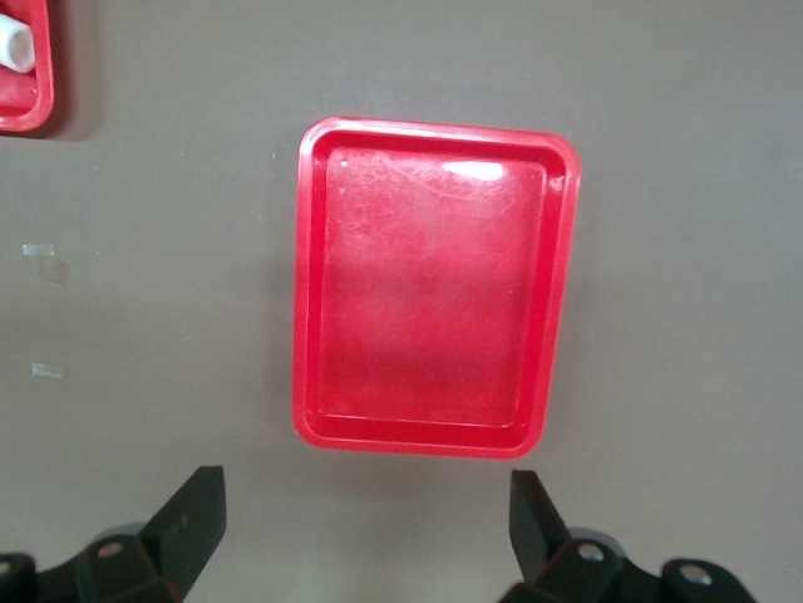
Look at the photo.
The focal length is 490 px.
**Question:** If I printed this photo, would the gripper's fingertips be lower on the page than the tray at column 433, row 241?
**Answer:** Yes.

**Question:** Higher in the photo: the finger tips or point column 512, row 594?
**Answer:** In the photo, the finger tips appear higher than point column 512, row 594.

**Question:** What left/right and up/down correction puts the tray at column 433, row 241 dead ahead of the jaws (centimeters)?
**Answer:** Approximately 4.3 cm right and 8.3 cm up.

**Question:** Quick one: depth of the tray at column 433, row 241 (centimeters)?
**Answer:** That's 49.6 cm.

